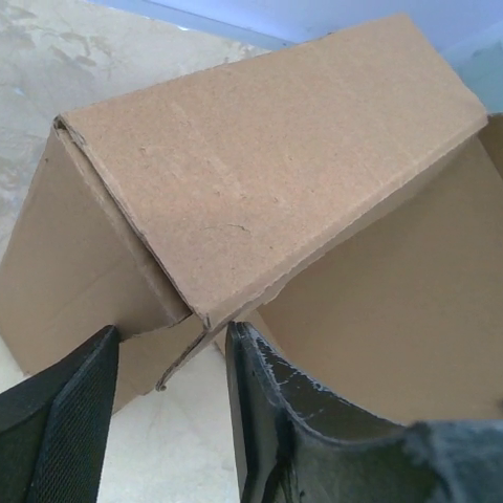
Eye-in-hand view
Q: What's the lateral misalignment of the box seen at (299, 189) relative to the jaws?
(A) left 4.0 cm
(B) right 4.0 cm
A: (B) right 4.0 cm
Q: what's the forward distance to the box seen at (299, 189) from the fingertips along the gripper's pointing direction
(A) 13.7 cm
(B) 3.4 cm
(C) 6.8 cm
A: (B) 3.4 cm
